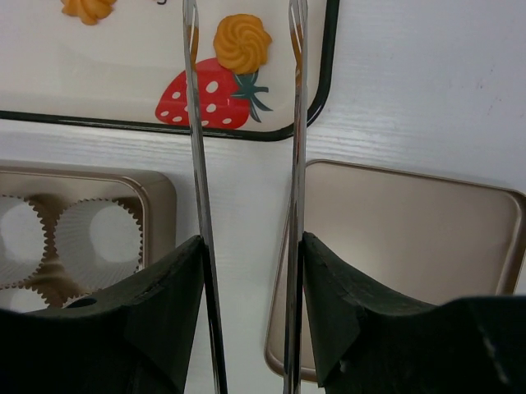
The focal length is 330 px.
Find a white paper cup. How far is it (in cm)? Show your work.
Position in the image: (25, 240)
Opposite edges: (24, 200), (24, 279)
Apparent size = 279 - 200 = 79 px
Real size: about 6.4 cm
Distance from the camera = focal length * real size / apparent size = 330 * 6.4 / 79 = 26.7 cm
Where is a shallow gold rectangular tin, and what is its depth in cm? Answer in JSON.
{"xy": [439, 240], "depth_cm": 25.8}
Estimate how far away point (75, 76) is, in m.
0.248
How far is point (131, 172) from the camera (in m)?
0.238
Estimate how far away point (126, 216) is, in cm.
26.2
